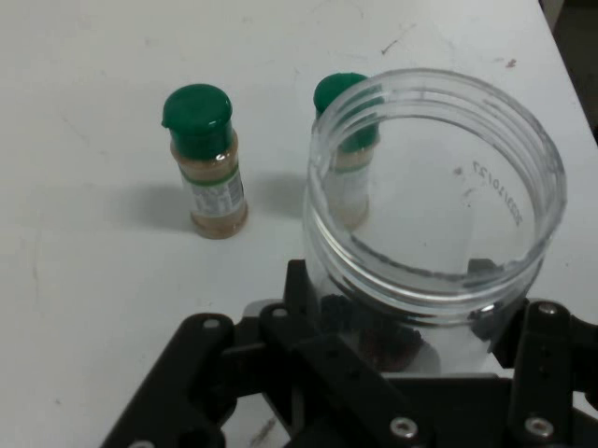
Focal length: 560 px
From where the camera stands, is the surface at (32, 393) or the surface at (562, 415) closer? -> The surface at (562, 415).
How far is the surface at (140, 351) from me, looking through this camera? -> 32.8 cm.
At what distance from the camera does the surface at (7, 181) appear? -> 40.0 cm.
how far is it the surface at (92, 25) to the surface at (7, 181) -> 17.5 cm.
